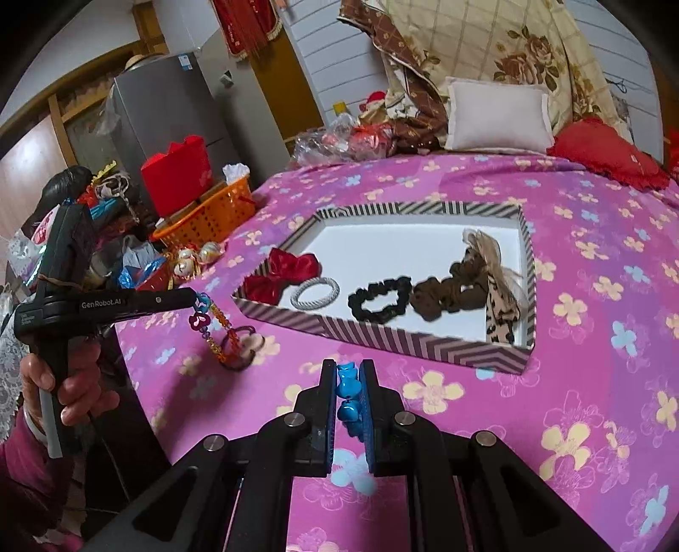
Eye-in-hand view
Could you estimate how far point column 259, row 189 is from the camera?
Somewhere near 81.4 cm.
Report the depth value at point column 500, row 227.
29.6 cm.
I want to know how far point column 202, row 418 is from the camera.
It's roughly 22.9 cm from the lens.
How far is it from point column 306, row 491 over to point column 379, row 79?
About 138.1 cm.
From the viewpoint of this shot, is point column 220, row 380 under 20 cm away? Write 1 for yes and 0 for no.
0
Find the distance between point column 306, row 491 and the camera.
Roughly 15.3 cm.
